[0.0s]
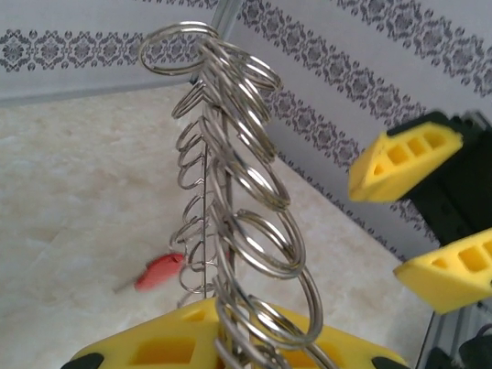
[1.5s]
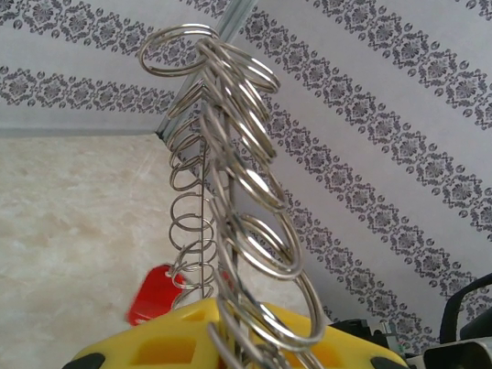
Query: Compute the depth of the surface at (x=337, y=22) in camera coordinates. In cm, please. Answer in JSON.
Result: {"estimate_cm": 72.4}
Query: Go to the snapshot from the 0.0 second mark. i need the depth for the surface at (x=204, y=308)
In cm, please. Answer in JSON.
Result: {"estimate_cm": 8.3}
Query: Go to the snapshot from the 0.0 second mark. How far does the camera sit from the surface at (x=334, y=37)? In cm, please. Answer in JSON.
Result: {"estimate_cm": 73.1}
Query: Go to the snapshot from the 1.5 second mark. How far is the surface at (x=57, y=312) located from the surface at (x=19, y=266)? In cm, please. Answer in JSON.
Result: {"estimate_cm": 7.5}
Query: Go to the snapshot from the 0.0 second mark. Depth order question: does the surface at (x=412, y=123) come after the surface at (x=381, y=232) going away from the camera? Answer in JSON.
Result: {"estimate": false}
